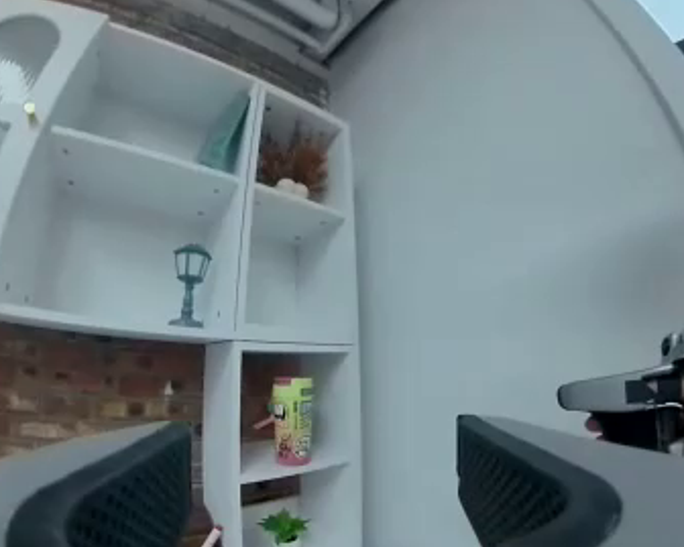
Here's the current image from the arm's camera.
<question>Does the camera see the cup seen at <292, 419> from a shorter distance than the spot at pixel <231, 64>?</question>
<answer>Yes.</answer>
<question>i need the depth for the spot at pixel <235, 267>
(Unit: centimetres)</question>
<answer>57.0 centimetres.</answer>
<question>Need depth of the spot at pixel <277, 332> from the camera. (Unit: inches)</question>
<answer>23.5 inches.</answer>
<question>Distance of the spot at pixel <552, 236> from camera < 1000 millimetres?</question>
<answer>Yes.</answer>
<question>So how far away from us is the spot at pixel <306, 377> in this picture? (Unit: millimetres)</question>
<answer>820 millimetres.</answer>
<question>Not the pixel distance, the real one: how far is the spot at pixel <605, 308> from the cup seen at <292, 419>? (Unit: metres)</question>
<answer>0.663 metres.</answer>
